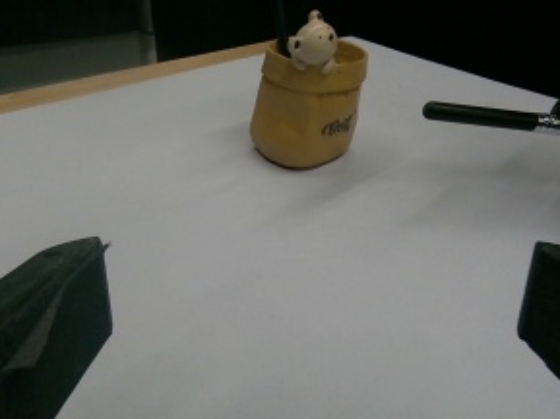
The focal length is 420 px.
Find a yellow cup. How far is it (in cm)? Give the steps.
Pixel: (303, 119)
Edges: (258, 94), (357, 112)
Span in pixels = sqrt((357 - 258)^2 + (112 - 94)^2) = 101 px
True span ≈ 7.5 cm
Distance = focal length * true span / span in pixels = 420 * 7.5 / 101 = 31.2 cm
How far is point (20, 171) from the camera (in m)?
0.293
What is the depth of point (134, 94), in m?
0.412
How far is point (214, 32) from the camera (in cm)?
181.1
